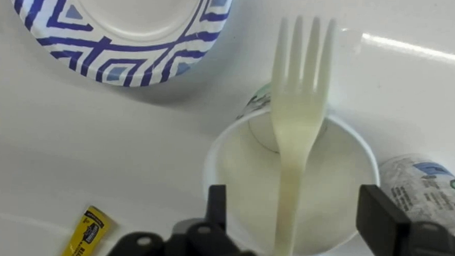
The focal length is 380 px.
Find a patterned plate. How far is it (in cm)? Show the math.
Location: (115, 55)
Edge pixels: (26, 29), (223, 29)
Span in pixels = 223 − 26 = 197 px
Real span ≈ 12.9 cm
Distance from the camera = focal length × real span ÷ span in pixels = 380 × 12.9 ÷ 197 = 24.9 cm
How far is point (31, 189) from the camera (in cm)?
35.9
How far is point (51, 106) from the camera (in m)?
0.315
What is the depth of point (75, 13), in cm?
26.7
